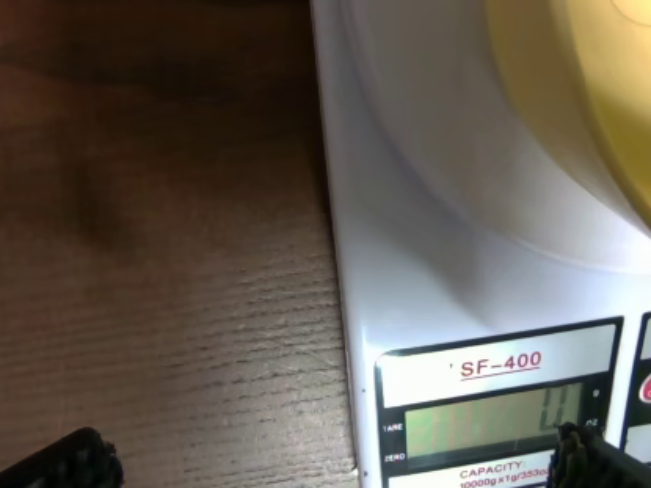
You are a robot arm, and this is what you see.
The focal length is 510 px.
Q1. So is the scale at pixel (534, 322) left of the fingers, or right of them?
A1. The answer is right.

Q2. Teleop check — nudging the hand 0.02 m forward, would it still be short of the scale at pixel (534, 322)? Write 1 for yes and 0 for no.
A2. 1

